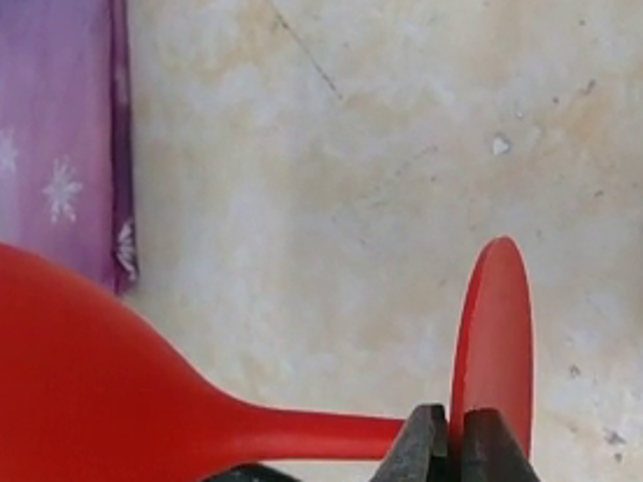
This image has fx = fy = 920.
What depth does the camera see the point at <401, 47> at?
Answer: 38.3 centimeters
If I'm looking through this camera, how far away is the point at <478, 199>?
Answer: 35.2 centimeters
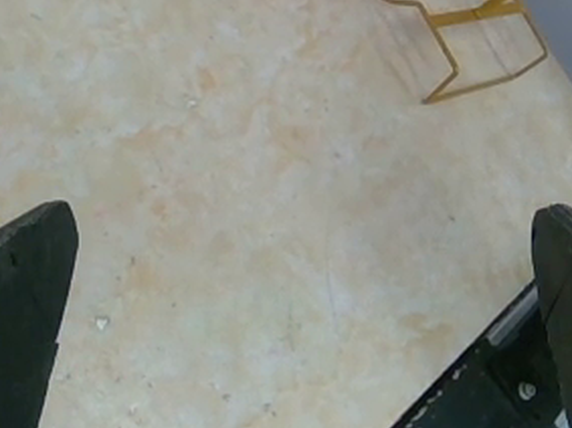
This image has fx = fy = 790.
What depth does the camera see the point at <463, 249> at?
Answer: 65.6 centimeters
If I'm looking through this camera, how far away is the point at <83, 15>?
Answer: 53.5 centimeters
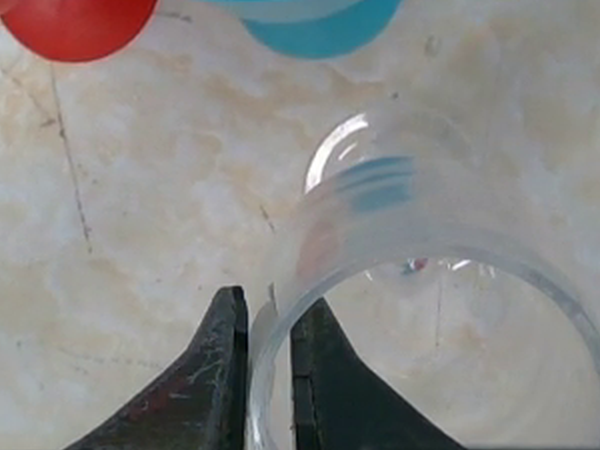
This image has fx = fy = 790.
What depth does the camera see the point at <405, 357> at?
Answer: 31.5 centimeters
If I'm looking through this camera, how far away is the point at <299, 371>?
Answer: 10.6 centimeters
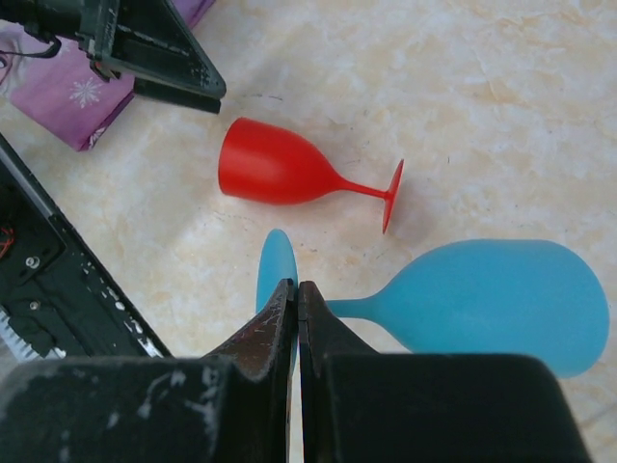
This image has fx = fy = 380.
What depth does the camera see the point at <157, 194> at?
Answer: 43.8 centimeters
If I'm looking through this camera, how far away is the point at <493, 64>?
Answer: 42.0 centimeters
